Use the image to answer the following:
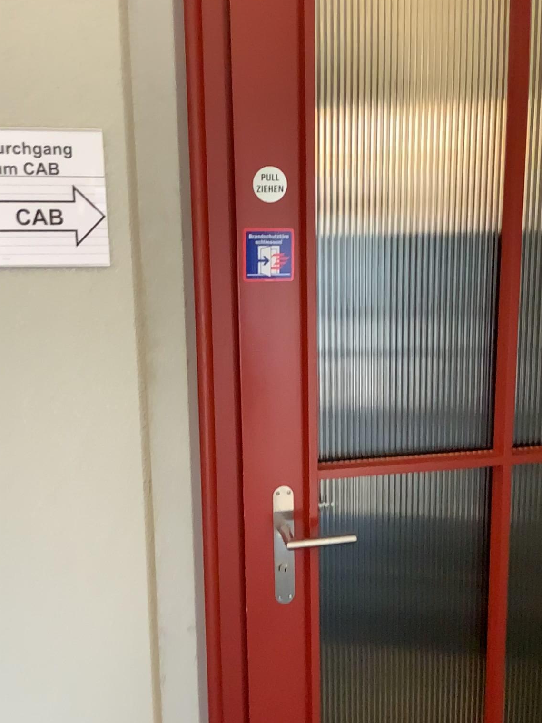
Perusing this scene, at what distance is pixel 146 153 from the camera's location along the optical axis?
1170 millimetres

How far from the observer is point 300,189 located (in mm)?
1325

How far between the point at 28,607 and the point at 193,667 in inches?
12.4

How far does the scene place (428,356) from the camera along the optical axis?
13.7 ft

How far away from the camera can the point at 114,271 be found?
1248mm

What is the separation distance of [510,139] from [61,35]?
0.80 m

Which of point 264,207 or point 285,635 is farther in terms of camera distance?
point 285,635

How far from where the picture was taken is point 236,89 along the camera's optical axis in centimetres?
130

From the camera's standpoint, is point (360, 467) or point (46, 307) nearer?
point (46, 307)

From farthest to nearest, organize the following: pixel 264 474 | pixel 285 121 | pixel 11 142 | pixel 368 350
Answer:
pixel 368 350 > pixel 264 474 > pixel 285 121 > pixel 11 142

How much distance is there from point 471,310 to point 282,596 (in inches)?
123

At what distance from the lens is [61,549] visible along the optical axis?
1307mm

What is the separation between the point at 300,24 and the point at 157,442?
0.74m

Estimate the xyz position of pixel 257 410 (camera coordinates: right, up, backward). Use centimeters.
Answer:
(-2, -9, -139)

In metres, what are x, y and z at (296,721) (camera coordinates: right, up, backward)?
(0.05, -0.72, -1.51)

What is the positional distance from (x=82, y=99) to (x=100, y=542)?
29.0 inches

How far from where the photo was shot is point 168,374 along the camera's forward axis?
1.25 m

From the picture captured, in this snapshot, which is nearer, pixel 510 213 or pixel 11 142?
pixel 11 142

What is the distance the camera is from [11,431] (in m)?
1.25

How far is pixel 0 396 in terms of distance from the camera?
4.07 ft

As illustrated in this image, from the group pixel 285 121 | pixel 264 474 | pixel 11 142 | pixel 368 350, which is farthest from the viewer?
pixel 368 350

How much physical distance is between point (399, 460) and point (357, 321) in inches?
113

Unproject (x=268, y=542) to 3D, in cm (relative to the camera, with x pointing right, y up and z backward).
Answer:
(-1, -34, -143)
